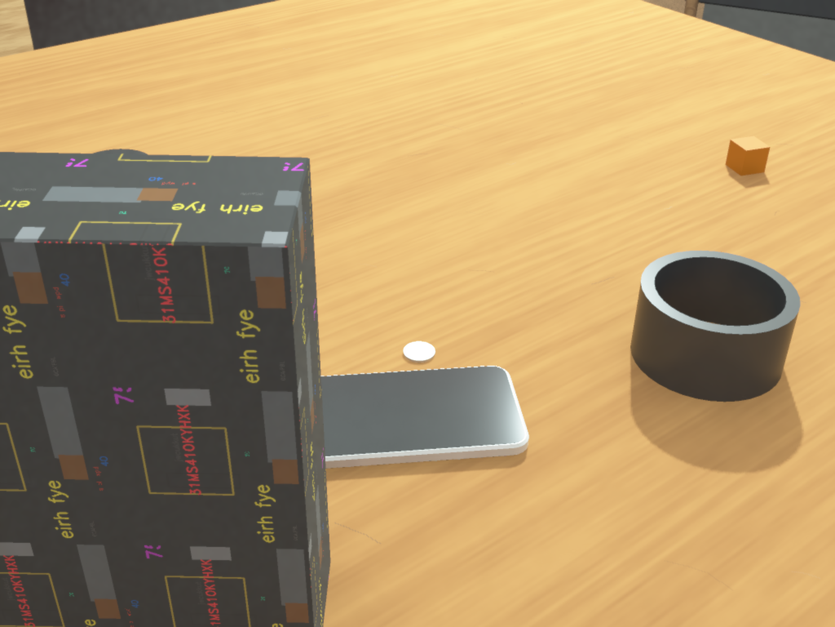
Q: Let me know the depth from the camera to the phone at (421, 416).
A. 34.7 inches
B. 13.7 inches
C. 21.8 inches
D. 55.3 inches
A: C
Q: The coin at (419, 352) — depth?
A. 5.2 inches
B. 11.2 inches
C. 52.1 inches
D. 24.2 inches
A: D
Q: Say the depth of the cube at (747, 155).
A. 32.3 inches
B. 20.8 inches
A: A
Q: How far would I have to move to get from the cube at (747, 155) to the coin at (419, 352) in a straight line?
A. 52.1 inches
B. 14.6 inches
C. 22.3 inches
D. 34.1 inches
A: B
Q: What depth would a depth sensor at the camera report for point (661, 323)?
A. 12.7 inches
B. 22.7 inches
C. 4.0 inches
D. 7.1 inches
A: B
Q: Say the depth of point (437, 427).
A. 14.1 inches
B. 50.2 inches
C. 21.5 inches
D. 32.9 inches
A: C
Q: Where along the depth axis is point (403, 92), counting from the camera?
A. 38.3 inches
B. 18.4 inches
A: A
